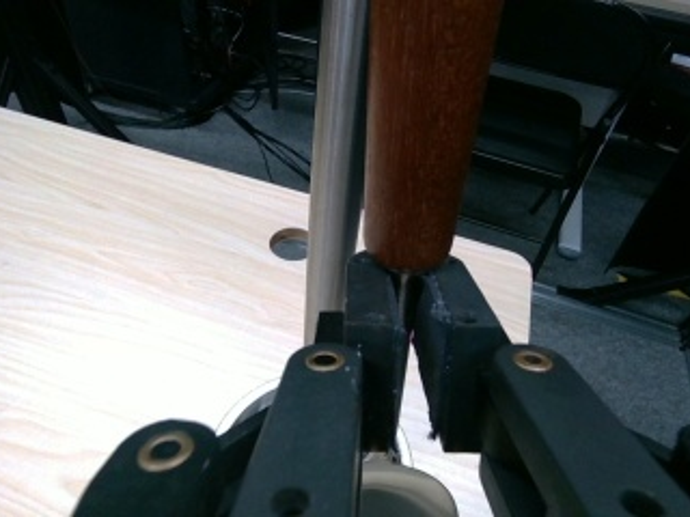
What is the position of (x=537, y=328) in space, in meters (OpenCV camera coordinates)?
(0.540, 0.196, 1.290)

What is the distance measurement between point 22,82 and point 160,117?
1.415 feet

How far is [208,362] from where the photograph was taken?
398 mm

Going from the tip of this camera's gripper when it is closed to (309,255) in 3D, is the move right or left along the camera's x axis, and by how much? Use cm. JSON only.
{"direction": "left", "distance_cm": 2.5}

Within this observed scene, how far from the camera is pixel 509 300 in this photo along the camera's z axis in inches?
18.81

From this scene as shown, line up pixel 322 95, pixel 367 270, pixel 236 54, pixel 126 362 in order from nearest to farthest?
1. pixel 367 270
2. pixel 322 95
3. pixel 126 362
4. pixel 236 54

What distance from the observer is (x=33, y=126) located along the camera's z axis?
2.005 ft

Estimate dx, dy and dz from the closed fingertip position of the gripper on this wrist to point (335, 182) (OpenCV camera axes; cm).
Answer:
(-1.5, -3.3, 3.8)

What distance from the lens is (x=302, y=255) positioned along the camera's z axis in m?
0.501

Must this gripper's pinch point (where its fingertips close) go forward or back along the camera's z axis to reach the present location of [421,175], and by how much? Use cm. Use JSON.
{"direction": "back", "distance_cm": 2.7}

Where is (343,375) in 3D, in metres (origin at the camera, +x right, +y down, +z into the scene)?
(0.000, 0.018, 0.070)

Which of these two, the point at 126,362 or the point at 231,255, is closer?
the point at 126,362

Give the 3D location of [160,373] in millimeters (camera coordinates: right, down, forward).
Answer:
(-151, 95, 386)

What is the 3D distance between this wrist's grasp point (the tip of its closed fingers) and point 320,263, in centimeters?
6.6

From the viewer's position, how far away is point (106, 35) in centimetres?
154.1

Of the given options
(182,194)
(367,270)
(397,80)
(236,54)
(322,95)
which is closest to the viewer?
(397,80)

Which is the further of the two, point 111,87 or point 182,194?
point 111,87

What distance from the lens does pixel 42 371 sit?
0.378 metres

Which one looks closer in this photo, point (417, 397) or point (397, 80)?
point (397, 80)

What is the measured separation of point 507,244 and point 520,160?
44.5cm

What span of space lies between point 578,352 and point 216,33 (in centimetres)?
168.0

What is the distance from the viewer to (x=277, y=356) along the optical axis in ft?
1.340

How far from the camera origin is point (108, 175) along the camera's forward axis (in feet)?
1.820

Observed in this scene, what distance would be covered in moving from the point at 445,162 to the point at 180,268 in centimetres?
42.4

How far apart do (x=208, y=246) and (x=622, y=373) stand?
1.173 metres

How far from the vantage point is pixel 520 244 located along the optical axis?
58.90 inches

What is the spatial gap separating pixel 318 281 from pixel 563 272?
1452 mm
